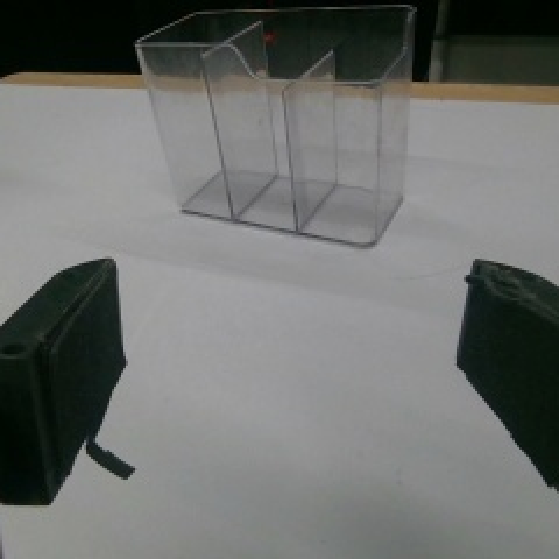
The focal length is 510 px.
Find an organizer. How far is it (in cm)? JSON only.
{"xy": [278, 85], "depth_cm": 22.6}
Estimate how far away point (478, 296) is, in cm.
8.9
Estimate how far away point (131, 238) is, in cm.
30.1
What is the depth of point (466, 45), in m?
1.486
